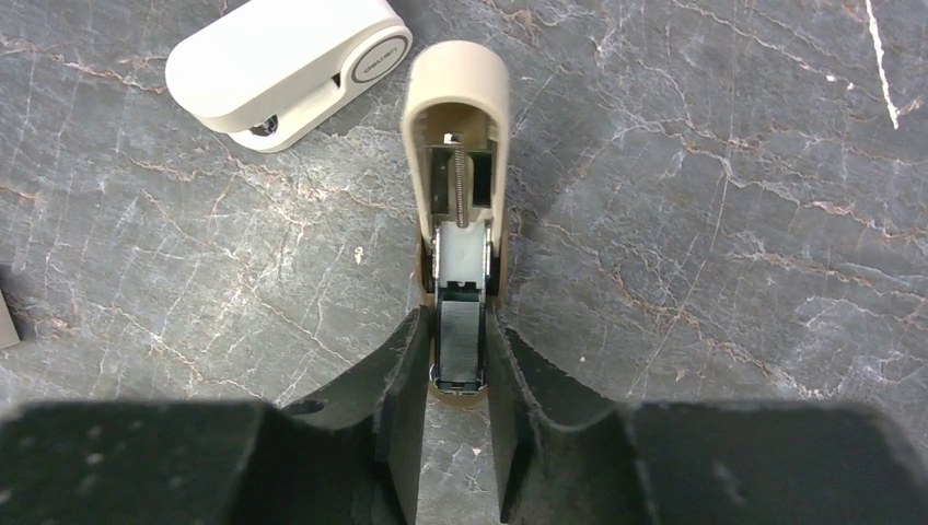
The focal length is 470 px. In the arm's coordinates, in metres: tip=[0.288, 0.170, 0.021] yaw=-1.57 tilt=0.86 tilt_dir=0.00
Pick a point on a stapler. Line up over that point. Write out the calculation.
Stapler: at (455, 114)
Going straight down, the gripper lands at: (456, 317)
Gap right in the picture: about 0.001 m
Gap up in the picture: about 0.050 m
Picture right, in the arm's axes = (cos(yaw), sin(yaw)) = (cos(-1.57), sin(-1.57)) = (0.001, -1.000)
Picture up, in the arm's axes = (-sin(yaw), cos(yaw)) = (1.000, 0.001)
Move = gap right * picture right + gap up * picture up = 0.001 * (0.001, -1.000) + 0.050 * (1.000, 0.001) = (0.050, -0.001) m
Target = tip + move = (0.288, 0.170) + (0.050, -0.001) = (0.338, 0.169) m
Distance to move = sqrt(0.050^2 + (-0.001)^2) = 0.050 m
Lined up before moving (within 0.02 m)? 0.050 >= 0.02, so no
